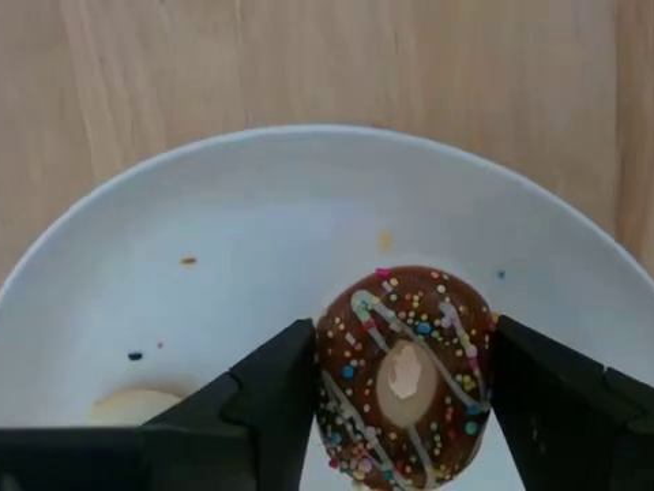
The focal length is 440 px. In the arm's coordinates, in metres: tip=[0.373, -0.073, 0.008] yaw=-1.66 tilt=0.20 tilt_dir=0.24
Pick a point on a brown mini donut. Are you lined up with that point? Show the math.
Brown mini donut: at (403, 375)
Where the gripper would land: (397, 326)
Error right in the picture ≈ 0.001 m
Error up in the picture ≈ -0.003 m
Picture right, in the arm's axes = (cos(yaw), sin(yaw)) = (cos(-1.66), sin(-1.66)) = (-0.089, -0.996)
Picture up, in the arm's axes = (-sin(yaw), cos(yaw)) = (0.996, -0.089)
Move = error right × picture right + error up × picture up = 0.001 × (-0.089, -0.996) + (-0.003) × (0.996, -0.089) = (-0.003, -0.001) m
New position = tip + move = (0.373, -0.073) + (-0.003, -0.001) = (0.370, -0.074) m
Length of the move = √((-0.003)² + (-0.001)²) = 0.003 m
Lined up (within 0.02 m)? 0.003 < 0.02, so yes
